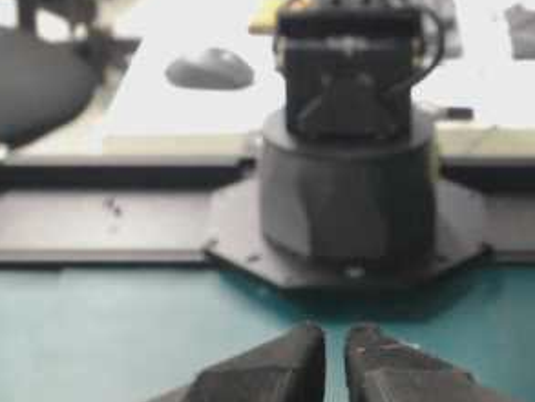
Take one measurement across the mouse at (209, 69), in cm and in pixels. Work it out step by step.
Real size ≈ 10.2 cm
Opposite edges: (167, 69), (252, 69)
Size in the image = 252 - 167 = 85 px
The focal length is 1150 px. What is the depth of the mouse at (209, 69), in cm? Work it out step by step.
Distance from the camera = focal length * real size / size in the image = 1150 * 10.2 / 85 = 138.0 cm
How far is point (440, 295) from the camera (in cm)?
78.9
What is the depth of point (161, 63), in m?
1.410
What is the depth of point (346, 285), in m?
0.767
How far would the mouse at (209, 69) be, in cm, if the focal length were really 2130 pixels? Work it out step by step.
Distance from the camera = focal length * real size / size in the image = 2130 * 10.2 / 85 = 255.6 cm
